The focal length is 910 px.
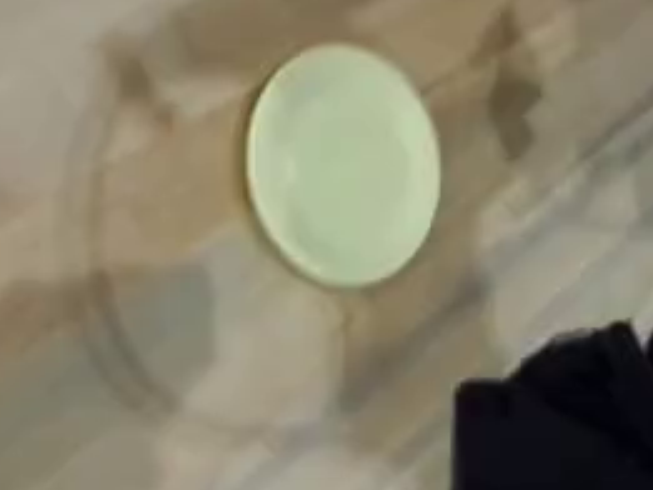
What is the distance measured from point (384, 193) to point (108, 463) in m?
0.184

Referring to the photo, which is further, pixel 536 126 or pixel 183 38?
pixel 536 126

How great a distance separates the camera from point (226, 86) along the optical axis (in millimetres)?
417

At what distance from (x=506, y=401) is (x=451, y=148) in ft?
1.136

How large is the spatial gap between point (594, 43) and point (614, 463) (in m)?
0.472

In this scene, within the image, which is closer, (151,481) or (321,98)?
(151,481)

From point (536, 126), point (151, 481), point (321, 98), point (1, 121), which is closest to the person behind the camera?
point (1, 121)

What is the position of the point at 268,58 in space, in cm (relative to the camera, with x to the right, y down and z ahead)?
(-2.5, -8.6, 43.1)

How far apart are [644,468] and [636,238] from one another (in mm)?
476

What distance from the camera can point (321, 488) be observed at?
1.440 feet

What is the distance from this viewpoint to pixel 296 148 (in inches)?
17.06

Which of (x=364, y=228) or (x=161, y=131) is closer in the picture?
(x=161, y=131)

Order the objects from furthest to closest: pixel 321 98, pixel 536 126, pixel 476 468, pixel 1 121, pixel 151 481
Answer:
1. pixel 536 126
2. pixel 321 98
3. pixel 151 481
4. pixel 1 121
5. pixel 476 468

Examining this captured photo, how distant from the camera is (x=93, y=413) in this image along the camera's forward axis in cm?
37.7

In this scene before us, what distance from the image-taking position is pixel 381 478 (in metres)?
0.461

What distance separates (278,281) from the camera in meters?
0.429

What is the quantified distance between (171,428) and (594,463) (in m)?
0.277

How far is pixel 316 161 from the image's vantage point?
44.0cm

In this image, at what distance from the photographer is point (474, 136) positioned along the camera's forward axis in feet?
1.662

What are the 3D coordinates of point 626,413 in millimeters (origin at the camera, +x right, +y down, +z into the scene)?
(54, 30, 158)

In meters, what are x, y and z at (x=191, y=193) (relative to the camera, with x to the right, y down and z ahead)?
(-0.057, -0.022, 0.406)

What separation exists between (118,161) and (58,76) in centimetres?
3.9

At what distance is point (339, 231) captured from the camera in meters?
0.448
